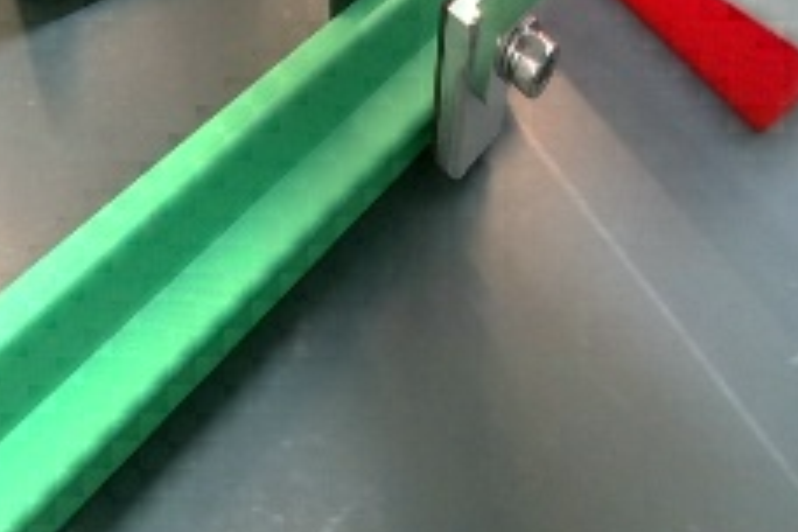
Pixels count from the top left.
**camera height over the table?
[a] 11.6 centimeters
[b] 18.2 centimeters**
[a] 11.6 centimeters

